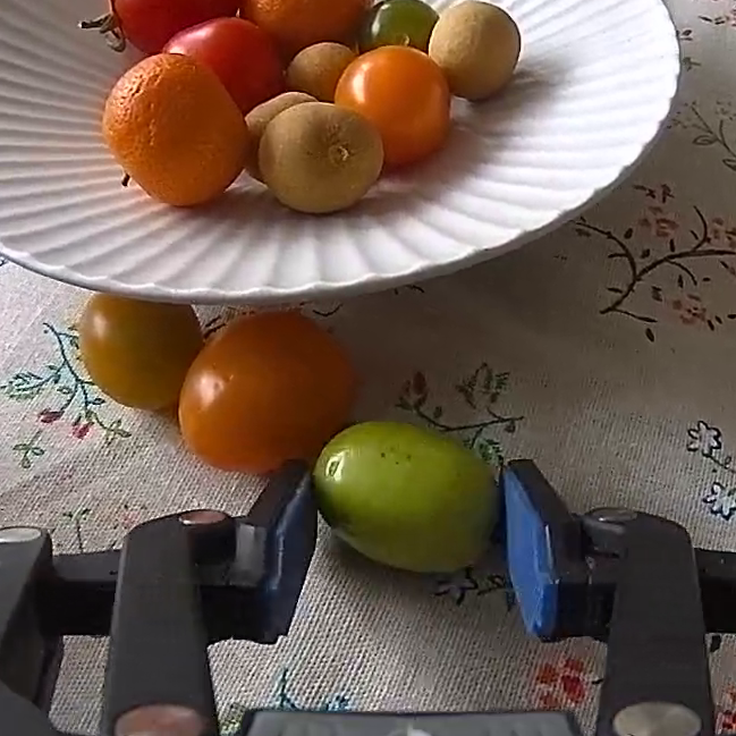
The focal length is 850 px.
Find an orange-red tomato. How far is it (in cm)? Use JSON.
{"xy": [271, 386], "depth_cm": 16.0}
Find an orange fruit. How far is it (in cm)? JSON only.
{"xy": [176, 129], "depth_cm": 17.7}
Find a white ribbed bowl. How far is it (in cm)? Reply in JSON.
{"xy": [18, 166], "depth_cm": 19.0}
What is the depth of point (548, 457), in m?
0.17
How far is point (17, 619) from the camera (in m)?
0.07
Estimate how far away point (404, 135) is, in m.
0.20
